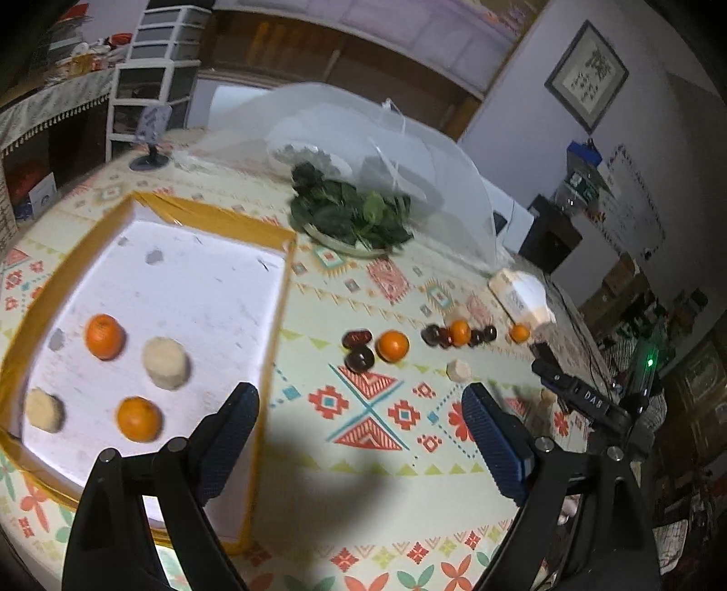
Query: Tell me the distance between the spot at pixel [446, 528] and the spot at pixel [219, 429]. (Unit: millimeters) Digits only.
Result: 239
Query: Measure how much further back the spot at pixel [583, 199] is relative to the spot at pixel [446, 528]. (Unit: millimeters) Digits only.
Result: 1009
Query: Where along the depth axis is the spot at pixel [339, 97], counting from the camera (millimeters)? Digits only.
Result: 442
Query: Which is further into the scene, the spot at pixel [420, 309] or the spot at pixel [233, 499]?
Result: spot at pixel [420, 309]
